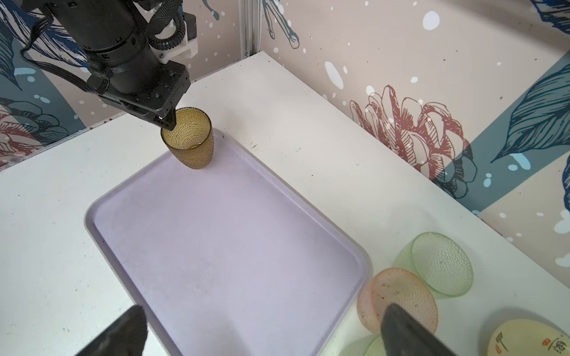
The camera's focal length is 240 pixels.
Question: Let me know the depth of the surface at x=310, y=317. Give it in meters. Reply in plain English.
Answer: Around 0.326m.

Question: what depth is the surface at x=26, y=185 at
Give it in meters. Reply in plain English.
Answer: About 0.372m from the camera.

Question: What's the distance between the surface at x=26, y=185 and the surface at x=157, y=355? Give it in meters. Reply in plain English.
Answer: Just about 0.356m.

